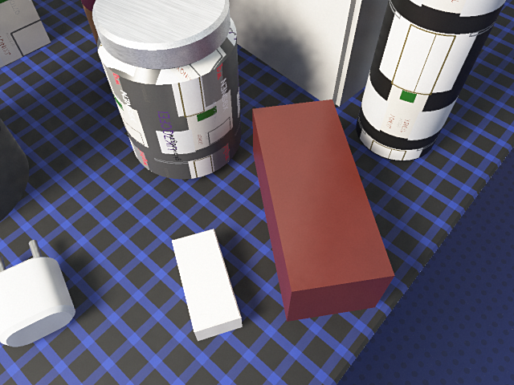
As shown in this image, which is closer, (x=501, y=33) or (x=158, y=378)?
(x=158, y=378)

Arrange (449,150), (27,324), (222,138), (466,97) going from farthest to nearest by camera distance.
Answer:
(466,97)
(449,150)
(222,138)
(27,324)

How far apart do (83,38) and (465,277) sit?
3.201ft

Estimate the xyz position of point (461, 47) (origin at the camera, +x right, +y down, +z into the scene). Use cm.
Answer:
(9.9, -7.0, 21.9)

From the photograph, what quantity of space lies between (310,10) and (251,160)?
101 mm

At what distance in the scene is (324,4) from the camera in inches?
10.66

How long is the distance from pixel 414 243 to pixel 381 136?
0.223ft

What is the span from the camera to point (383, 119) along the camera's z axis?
27.1 centimetres

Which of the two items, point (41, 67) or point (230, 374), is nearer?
point (230, 374)

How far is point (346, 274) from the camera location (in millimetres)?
209

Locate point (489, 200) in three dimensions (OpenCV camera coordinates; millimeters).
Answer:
(597, 20, 1165)

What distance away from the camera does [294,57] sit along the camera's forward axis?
322 millimetres

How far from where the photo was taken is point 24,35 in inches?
13.63

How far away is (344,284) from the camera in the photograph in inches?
8.16

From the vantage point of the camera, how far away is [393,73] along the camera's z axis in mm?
245

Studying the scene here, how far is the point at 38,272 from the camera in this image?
0.23 m

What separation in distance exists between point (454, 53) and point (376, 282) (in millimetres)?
118

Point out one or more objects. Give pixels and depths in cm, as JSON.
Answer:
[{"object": "jar", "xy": [173, 81], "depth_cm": 21.8}, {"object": "block", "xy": [317, 212], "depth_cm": 22.7}]
